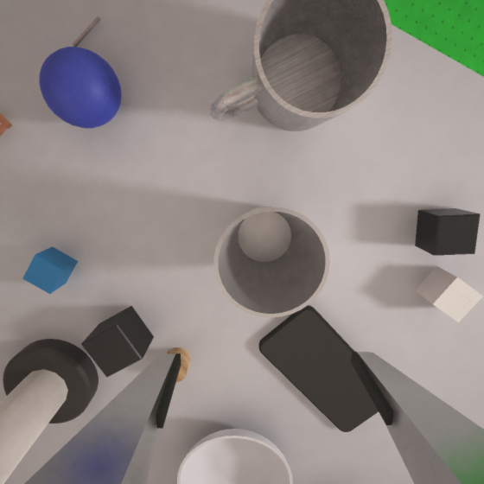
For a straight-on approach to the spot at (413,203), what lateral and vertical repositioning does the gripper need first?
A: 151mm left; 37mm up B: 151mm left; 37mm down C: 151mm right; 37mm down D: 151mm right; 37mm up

D

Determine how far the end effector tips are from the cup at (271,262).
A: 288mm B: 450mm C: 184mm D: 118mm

C

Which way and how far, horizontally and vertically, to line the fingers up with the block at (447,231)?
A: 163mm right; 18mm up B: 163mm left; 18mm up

A

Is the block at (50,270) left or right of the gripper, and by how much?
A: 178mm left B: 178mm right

A

